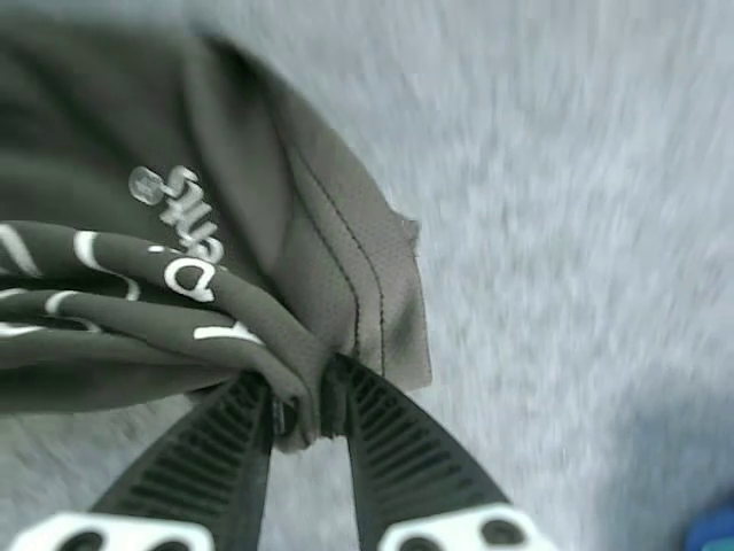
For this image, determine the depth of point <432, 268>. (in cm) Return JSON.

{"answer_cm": 22.8}

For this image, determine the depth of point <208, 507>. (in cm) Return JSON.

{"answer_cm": 8.3}

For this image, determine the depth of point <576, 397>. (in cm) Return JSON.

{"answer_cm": 23.7}

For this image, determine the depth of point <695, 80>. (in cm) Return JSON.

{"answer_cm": 20.8}

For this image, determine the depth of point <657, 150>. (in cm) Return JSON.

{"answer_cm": 21.5}

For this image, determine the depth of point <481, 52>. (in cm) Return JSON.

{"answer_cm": 20.8}

